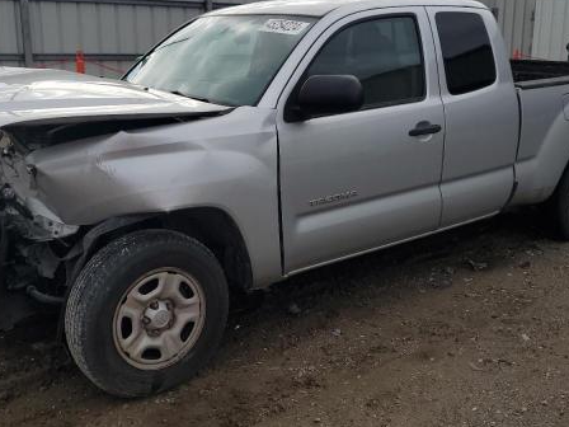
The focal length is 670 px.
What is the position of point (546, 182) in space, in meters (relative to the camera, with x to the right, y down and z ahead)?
(1.92, -0.23, 4.97)

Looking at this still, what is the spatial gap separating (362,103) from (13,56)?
9.21 meters

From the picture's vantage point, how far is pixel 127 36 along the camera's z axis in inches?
481

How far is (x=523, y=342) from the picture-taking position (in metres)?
3.81

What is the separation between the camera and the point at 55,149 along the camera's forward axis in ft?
9.54

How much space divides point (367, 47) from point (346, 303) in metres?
1.60

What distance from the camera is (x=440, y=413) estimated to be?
3.12 m

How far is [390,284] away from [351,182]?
3.83 ft

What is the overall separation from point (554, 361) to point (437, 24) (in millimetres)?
2131

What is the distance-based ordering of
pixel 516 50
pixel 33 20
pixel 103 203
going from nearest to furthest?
pixel 103 203 → pixel 33 20 → pixel 516 50

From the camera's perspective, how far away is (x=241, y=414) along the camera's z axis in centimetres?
310

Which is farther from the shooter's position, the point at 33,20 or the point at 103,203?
the point at 33,20

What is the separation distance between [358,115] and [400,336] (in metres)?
1.28

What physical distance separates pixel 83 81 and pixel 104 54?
28.8 ft

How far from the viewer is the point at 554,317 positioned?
4.15 m

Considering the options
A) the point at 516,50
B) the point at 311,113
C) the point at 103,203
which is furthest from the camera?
the point at 516,50

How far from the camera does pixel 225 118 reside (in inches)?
129

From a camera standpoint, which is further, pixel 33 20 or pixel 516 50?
pixel 516 50

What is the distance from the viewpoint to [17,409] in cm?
315

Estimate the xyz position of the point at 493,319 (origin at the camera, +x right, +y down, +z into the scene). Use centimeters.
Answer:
(125, 63, 410)

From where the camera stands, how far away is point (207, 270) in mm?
3221

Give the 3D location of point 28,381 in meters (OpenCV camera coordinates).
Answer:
(-1.28, 0.84, 3.37)
